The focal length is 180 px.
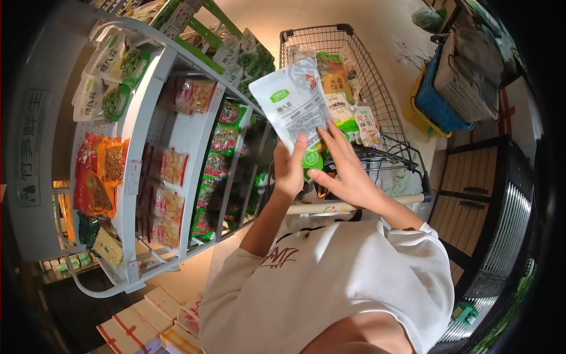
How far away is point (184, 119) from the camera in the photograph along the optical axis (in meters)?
0.663

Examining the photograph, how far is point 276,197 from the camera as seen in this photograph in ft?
1.048

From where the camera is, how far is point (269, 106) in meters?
0.258

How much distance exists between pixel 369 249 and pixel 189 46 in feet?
2.470

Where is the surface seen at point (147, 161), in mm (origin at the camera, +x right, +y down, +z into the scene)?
(-536, -81, 638)

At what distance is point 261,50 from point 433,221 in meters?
1.724

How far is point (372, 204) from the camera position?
0.912 feet

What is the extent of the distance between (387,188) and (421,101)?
70.6cm

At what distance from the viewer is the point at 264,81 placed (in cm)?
24.8

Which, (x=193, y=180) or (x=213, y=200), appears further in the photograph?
(x=213, y=200)

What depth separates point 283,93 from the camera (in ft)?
0.854

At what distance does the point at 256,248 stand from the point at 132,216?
375mm

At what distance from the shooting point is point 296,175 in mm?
296

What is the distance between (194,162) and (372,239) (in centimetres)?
62.6

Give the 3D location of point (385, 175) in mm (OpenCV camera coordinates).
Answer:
(885, -40, 1226)

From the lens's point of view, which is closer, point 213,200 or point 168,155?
point 168,155

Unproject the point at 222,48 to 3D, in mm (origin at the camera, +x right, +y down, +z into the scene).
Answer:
(-209, -550, 581)

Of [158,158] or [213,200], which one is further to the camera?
[213,200]

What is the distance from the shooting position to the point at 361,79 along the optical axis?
2.421ft

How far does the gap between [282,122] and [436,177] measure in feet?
5.201

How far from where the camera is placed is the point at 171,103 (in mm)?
586
